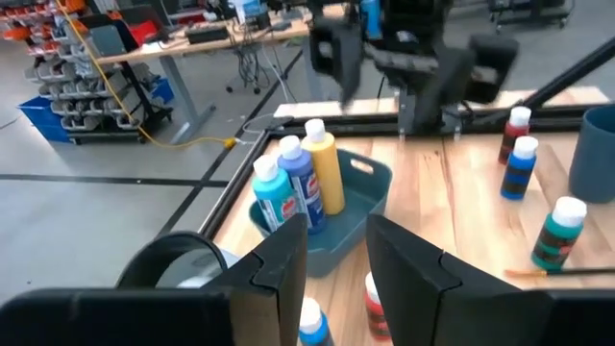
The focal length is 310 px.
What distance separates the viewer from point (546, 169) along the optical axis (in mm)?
522

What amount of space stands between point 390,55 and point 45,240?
2506 mm

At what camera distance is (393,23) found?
29.6cm

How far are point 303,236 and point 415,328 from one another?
0.120 ft

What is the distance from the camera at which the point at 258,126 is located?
8.927 feet

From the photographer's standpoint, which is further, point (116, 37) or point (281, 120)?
point (116, 37)

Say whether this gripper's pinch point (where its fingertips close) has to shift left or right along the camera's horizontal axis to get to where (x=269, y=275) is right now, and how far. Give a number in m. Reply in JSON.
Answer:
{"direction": "left", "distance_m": 0.019}

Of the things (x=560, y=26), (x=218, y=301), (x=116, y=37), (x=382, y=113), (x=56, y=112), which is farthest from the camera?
(x=560, y=26)

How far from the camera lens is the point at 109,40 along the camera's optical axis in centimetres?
218.4

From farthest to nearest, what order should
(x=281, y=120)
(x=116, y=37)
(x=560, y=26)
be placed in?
(x=560, y=26) → (x=116, y=37) → (x=281, y=120)

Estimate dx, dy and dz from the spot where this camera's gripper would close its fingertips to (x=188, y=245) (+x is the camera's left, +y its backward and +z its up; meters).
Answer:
(0.121, -0.174, -0.045)

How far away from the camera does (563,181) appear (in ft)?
1.631

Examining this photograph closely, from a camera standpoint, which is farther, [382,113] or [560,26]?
[560,26]

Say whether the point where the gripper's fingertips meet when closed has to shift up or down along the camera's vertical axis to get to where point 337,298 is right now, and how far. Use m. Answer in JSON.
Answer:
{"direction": "down", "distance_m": 0.144}

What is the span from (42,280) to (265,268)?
2284mm

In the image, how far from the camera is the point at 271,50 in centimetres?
387.0

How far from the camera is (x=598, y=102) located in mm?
636

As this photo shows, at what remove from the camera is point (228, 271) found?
67 mm

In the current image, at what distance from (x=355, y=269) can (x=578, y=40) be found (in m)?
3.758

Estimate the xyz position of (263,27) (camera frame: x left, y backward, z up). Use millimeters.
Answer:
(298, -1991, 955)

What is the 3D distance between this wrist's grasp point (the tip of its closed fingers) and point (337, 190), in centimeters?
38.7

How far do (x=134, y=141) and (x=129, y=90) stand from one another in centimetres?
46.8

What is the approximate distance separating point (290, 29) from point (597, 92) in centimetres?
158.4

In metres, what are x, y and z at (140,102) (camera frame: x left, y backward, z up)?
(1.539, -2.807, 0.668)

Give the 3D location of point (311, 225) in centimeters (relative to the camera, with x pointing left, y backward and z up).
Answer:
(-0.3, -48.4, -7.7)

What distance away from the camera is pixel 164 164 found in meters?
2.460

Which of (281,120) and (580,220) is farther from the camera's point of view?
(281,120)
